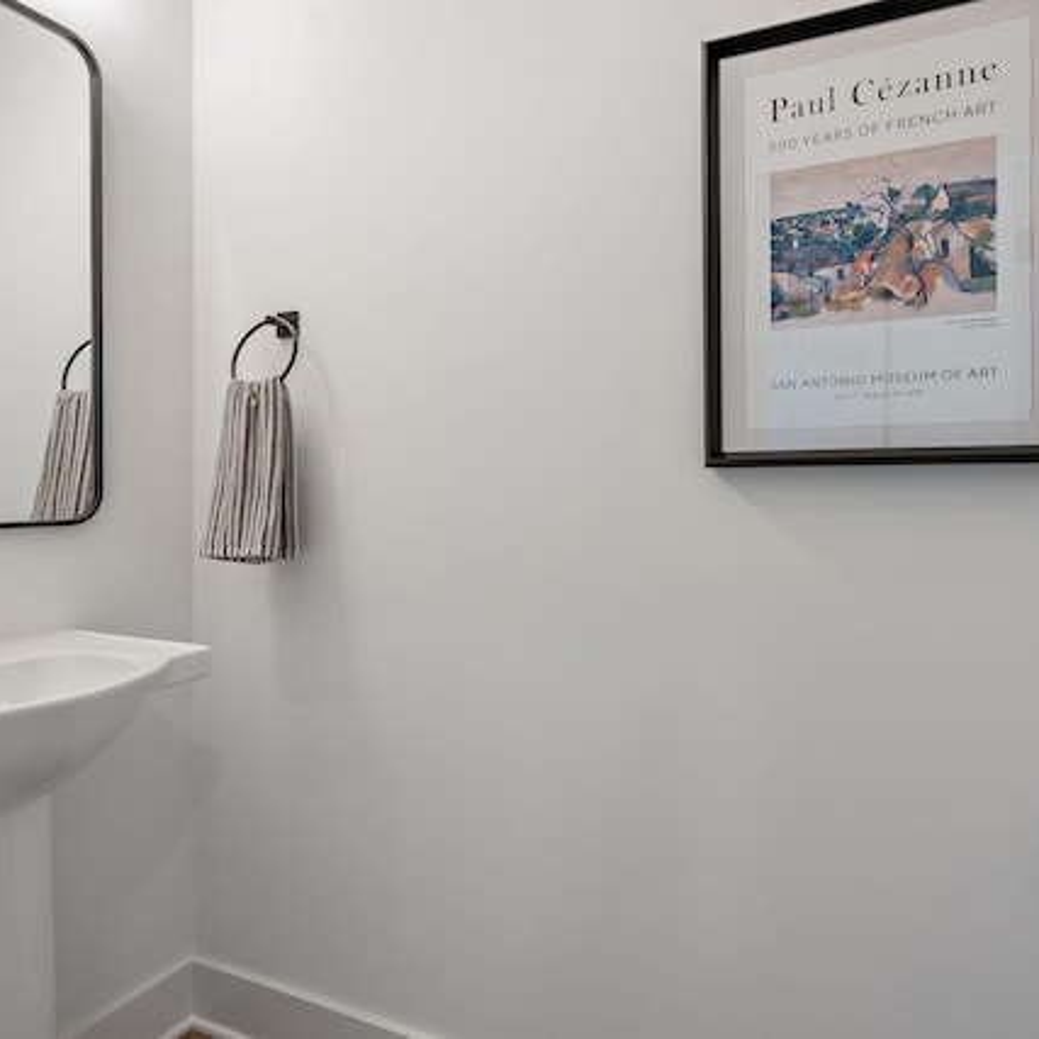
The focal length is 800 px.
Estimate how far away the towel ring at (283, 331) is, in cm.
163.6
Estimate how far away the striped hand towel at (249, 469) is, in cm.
155.3
